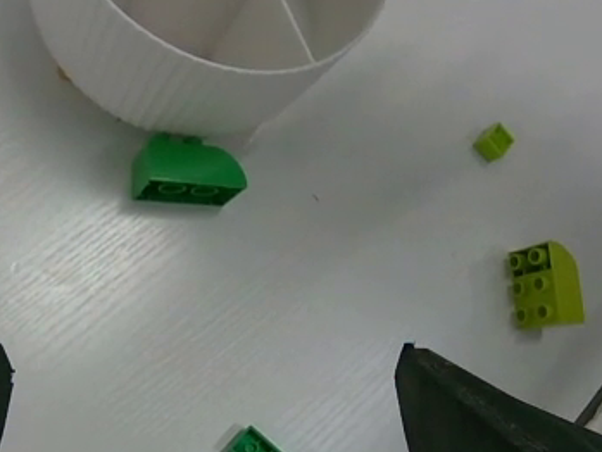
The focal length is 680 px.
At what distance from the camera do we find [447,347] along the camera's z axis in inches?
15.04

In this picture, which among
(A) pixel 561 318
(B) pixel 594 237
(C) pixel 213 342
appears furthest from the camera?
(B) pixel 594 237

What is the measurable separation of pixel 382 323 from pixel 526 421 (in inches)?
10.58

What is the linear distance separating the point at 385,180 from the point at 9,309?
21.5 cm

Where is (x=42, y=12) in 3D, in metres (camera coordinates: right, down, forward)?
(-0.112, -0.093, 0.291)

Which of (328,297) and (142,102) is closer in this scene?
(142,102)

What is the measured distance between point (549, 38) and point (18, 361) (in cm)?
40.1

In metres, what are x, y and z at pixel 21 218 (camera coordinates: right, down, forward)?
(-0.126, -0.004, 0.295)

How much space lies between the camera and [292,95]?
0.966 feet

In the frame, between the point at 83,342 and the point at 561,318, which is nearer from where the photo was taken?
the point at 83,342

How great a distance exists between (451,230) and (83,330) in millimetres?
219

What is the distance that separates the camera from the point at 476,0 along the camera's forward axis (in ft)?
1.525

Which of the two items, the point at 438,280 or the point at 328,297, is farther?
the point at 438,280

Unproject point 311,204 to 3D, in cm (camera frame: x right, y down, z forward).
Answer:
(0.5, -1.1, 36.7)

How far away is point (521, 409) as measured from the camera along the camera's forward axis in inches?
4.16

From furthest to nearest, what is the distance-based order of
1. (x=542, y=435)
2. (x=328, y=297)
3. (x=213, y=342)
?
(x=328, y=297) > (x=213, y=342) > (x=542, y=435)

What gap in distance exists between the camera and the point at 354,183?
1.255 ft

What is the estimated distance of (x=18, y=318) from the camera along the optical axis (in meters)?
0.283

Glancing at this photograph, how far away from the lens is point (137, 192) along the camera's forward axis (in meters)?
0.315

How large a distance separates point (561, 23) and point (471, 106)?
0.375ft

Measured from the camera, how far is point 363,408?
0.348 meters

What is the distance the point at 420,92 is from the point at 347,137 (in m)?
0.063

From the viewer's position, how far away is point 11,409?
0.890 feet
